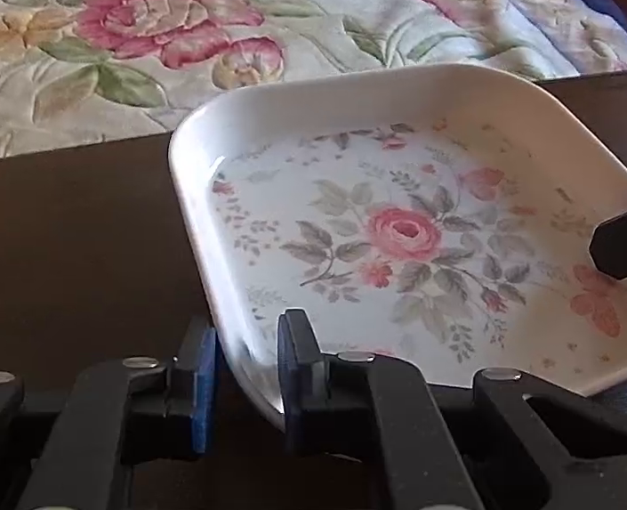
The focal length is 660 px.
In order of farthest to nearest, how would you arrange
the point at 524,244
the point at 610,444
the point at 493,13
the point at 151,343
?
the point at 493,13
the point at 524,244
the point at 151,343
the point at 610,444

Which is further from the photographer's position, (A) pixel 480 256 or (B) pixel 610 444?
(A) pixel 480 256

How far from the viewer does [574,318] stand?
185 millimetres

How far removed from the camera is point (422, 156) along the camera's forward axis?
217 mm

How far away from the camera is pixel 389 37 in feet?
2.81

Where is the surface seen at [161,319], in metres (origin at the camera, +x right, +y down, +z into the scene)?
(-0.044, 0.019, 0.187)

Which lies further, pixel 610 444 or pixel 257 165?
pixel 257 165

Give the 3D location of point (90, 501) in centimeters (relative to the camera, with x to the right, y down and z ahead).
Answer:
(-2.3, 2.7, 6.4)

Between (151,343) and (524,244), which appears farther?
(524,244)

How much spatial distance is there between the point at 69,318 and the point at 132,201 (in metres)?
0.05

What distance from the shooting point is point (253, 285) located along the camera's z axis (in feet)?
0.57

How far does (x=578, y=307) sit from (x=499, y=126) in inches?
2.93

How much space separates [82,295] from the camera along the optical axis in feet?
0.62

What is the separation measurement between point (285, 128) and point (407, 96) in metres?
0.04

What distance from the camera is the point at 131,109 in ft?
2.27

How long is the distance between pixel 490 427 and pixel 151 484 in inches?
3.84

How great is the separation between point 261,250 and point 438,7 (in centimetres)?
84.9

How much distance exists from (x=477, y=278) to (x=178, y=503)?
0.11m

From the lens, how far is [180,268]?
200mm

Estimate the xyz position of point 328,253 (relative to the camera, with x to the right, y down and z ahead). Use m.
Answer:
(0.004, 0.000, 0.190)

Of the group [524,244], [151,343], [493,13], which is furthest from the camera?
[493,13]

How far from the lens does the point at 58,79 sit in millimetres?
720

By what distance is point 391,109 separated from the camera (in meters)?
0.22
